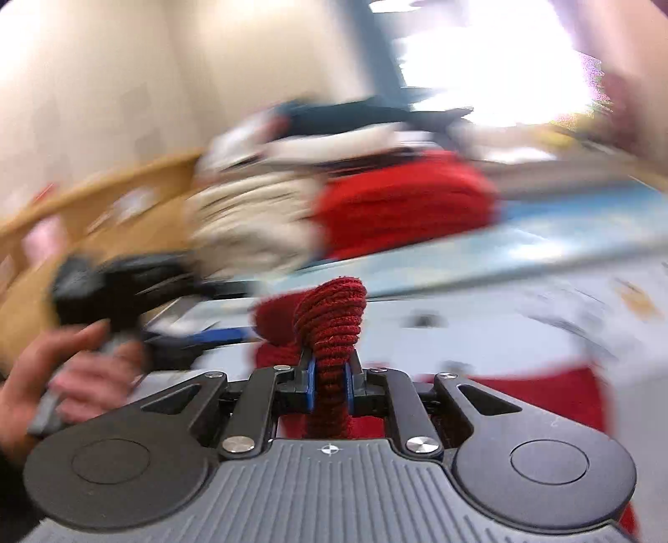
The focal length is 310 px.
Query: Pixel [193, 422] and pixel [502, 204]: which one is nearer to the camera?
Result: pixel [193, 422]
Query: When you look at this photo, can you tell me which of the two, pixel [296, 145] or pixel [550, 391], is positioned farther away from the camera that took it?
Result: pixel [296, 145]
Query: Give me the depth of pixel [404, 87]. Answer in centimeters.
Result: 173.3
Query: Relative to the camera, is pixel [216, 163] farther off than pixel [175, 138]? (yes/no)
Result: no
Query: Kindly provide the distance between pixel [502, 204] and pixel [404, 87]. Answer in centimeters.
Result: 123.3
